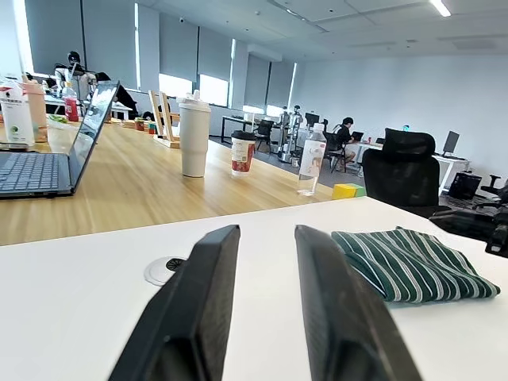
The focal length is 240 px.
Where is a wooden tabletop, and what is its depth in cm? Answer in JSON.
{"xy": [142, 186], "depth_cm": 53.4}
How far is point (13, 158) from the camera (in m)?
0.54
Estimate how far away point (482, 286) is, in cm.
32.8
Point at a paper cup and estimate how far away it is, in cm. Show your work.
Pixel: (242, 152)
Opposite edges: (243, 131), (243, 174)
Size in the image = 174 − 131 = 43 px
True size ≈ 13.2 cm
Distance from the camera = focal length × true size ÷ size in the image = 240 × 13.2 ÷ 43 = 73.7 cm
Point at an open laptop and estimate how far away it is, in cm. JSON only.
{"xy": [48, 159], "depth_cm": 57.5}
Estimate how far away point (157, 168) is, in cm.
69.2
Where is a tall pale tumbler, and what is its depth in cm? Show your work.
Pixel: (193, 135)
Opposite edges: (178, 134), (208, 133)
Size in the image = √((208 − 178)² + (134 − 133)²) = 30 px
True size ≈ 7.7 cm
Distance from the camera = focal length × true size ÷ size in the image = 240 × 7.7 ÷ 30 = 61.6 cm
